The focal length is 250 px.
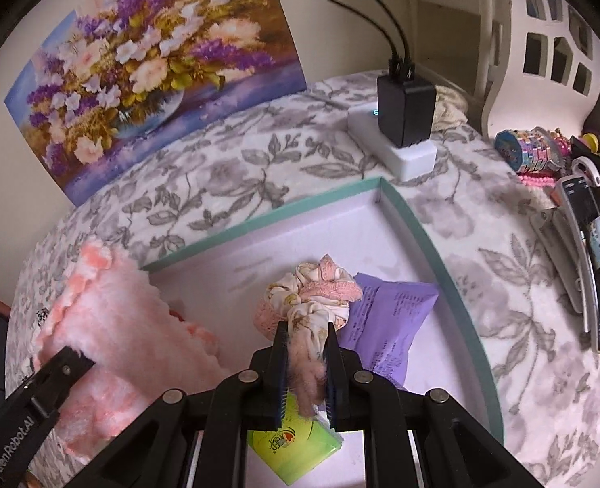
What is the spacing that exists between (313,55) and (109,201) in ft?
1.53

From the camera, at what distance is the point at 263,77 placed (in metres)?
0.35

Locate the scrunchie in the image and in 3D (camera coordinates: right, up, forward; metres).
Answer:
(310, 293), at (0.006, -0.027, 0.131)

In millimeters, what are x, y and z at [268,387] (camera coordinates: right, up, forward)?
(-11, -48, 73)

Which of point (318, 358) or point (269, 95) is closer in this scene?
point (318, 358)

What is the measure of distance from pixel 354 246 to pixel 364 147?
133 mm

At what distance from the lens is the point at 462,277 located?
167 mm

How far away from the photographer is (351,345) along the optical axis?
0.14m

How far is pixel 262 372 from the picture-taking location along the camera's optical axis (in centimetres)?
8.3

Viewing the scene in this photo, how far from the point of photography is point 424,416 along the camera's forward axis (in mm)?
58

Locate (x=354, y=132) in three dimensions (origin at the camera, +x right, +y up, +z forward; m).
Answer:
(0.066, 0.137, 0.276)

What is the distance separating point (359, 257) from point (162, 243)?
8.66 inches

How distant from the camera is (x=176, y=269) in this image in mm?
221

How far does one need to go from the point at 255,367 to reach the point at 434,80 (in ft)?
1.74

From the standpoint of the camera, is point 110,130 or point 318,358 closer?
point 318,358

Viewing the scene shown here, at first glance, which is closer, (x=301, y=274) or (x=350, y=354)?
(x=350, y=354)

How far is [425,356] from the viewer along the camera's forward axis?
0.14m

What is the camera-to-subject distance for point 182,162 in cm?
34.1
